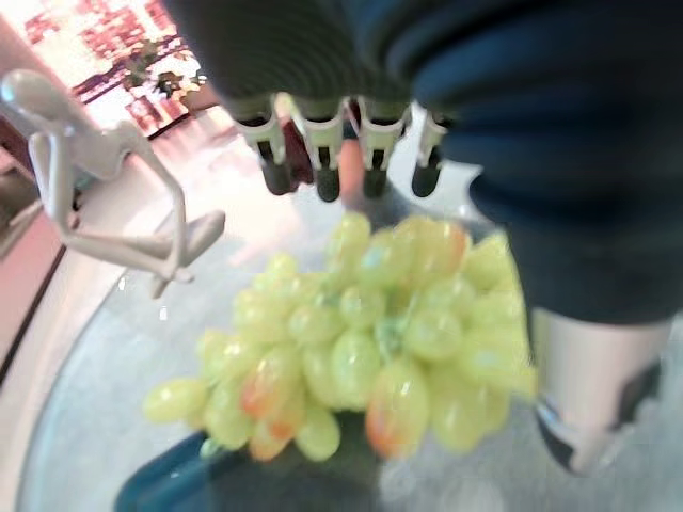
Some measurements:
Prompt: Give the depth of the surface at (41, 180) relative to the camera.
Response: 27.5 cm.

Prompt: Who is nearer to the camera, the surface at (366, 457) or the surface at (164, 479)?
Response: The surface at (366, 457).

Prompt: Guess how far the surface at (345, 202) is from the lens.
Response: 31.1 cm.

